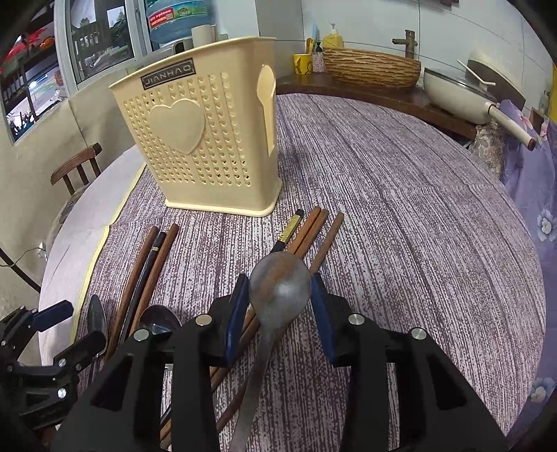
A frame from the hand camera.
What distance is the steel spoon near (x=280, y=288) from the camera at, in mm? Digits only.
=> 116
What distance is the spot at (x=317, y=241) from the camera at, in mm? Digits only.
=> 180
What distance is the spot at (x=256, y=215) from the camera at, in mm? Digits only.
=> 201
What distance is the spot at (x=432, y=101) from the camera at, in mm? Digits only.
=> 477
